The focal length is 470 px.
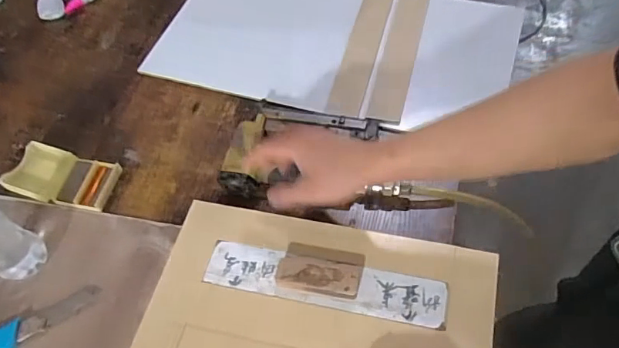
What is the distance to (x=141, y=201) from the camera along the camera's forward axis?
0.65 m

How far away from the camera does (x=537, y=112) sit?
15.60 inches

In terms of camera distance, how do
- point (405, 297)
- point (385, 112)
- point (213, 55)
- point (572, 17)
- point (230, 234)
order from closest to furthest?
1. point (405, 297)
2. point (230, 234)
3. point (385, 112)
4. point (213, 55)
5. point (572, 17)

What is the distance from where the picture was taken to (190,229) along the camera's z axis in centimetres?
60.2

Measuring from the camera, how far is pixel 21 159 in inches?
28.08

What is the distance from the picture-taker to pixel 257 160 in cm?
53.8

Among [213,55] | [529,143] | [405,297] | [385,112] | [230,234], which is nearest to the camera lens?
[529,143]

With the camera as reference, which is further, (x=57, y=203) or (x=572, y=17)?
(x=572, y=17)

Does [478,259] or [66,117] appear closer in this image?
[478,259]

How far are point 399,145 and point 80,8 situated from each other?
68.8 cm

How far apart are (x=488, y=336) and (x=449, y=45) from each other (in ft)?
1.51

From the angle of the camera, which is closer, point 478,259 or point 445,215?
point 478,259

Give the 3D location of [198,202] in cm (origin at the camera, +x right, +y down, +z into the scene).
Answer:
(-14.2, 3.9, 61.8)

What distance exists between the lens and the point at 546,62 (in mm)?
1928

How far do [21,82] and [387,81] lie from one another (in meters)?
0.58

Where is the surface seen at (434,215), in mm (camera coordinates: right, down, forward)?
(165, 55, 606)

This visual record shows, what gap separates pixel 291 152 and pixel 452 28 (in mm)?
419

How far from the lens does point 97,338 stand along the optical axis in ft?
1.81

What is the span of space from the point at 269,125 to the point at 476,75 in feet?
1.07

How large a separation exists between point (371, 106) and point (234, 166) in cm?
22.3

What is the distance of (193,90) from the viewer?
755mm

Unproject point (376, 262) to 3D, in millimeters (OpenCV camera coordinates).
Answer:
(81, 108, 553)

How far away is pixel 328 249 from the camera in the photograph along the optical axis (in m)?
0.57
